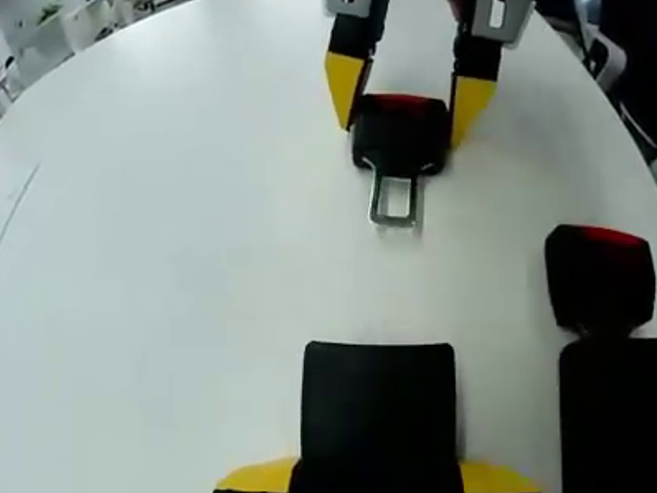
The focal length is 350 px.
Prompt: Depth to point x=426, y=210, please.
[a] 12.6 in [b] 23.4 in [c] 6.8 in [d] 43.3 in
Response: c

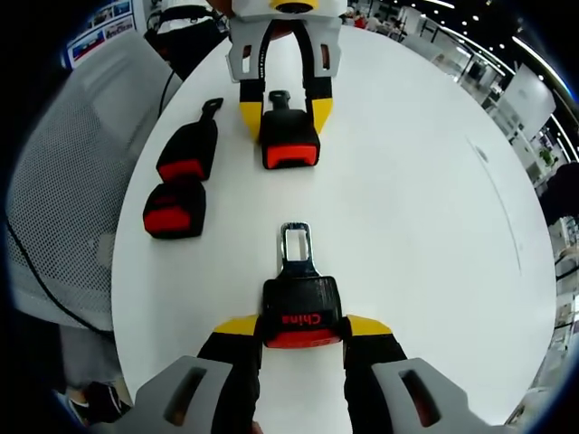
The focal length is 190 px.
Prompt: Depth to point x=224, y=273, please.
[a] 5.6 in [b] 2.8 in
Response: a

